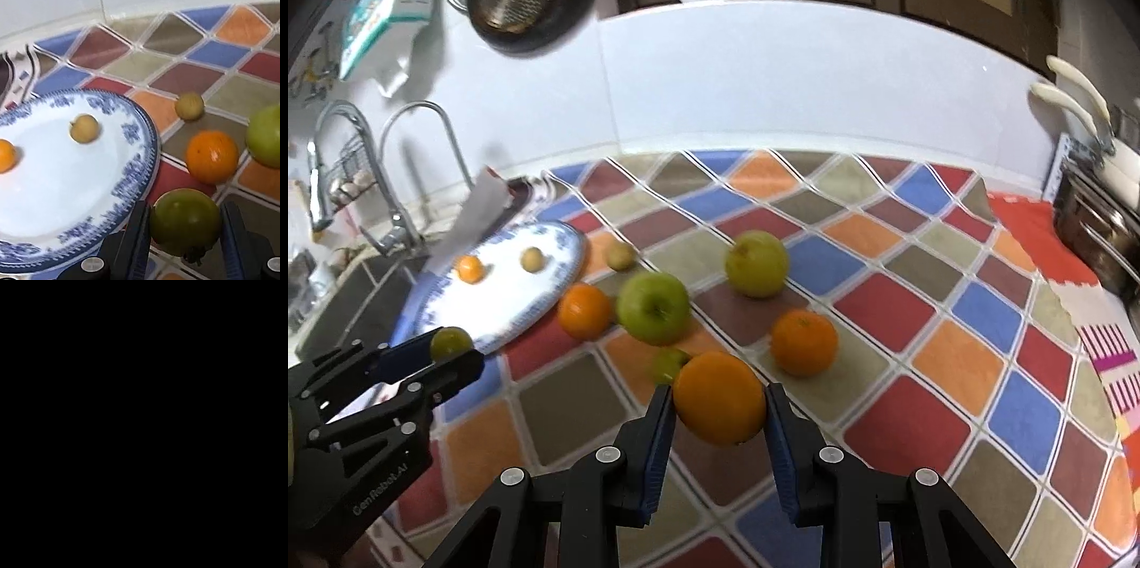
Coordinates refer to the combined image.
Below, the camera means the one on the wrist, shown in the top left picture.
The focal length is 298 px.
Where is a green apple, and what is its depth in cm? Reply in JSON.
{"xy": [275, 136], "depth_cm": 21.1}
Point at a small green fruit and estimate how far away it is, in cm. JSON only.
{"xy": [185, 219], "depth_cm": 10.4}
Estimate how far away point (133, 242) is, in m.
0.09
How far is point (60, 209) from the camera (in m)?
0.21
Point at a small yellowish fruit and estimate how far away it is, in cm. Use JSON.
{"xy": [188, 106], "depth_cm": 27.7}
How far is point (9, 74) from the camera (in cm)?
38.8
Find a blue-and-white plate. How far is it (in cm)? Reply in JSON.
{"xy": [135, 166], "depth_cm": 23.5}
